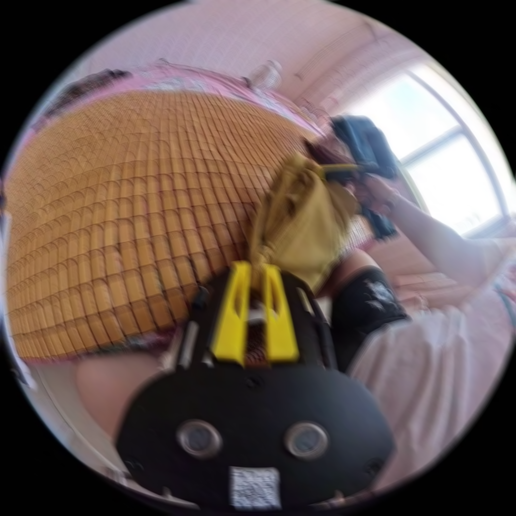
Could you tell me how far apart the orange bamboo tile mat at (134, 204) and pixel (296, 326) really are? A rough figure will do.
approximately 25 centimeters

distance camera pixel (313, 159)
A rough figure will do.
approximately 56 centimeters

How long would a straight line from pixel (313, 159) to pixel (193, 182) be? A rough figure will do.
approximately 59 centimeters

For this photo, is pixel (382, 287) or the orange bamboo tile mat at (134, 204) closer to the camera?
the orange bamboo tile mat at (134, 204)

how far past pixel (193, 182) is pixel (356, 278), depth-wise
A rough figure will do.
approximately 13 centimeters

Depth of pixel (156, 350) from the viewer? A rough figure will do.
approximately 17 centimeters

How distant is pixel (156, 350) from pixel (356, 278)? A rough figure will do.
approximately 46 centimeters

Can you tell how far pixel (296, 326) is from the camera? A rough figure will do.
approximately 7 centimeters

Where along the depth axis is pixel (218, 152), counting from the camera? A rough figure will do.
approximately 28 centimeters

